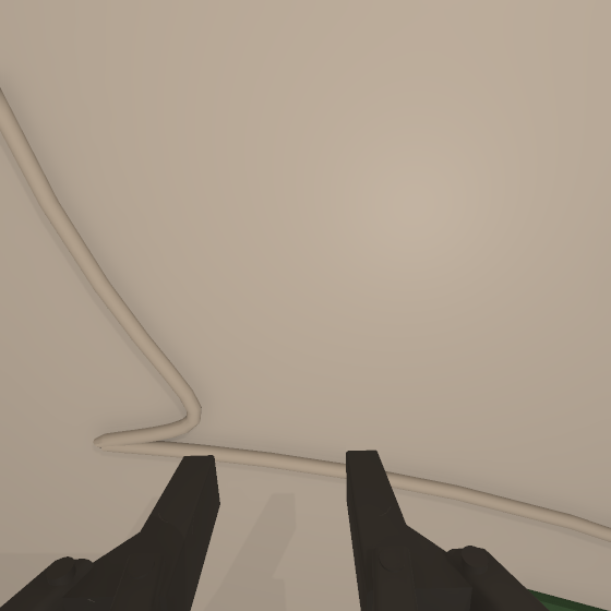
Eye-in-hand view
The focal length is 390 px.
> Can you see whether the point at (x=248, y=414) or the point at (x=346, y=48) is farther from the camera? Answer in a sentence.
I'd go with the point at (x=248, y=414).
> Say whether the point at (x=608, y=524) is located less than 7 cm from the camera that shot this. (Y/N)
N.
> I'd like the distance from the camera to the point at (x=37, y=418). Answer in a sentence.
It's roughly 14.9 cm from the lens.
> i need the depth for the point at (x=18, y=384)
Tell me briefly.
14.5 cm.
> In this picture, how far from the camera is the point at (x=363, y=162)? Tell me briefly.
Looks like 12.1 cm.
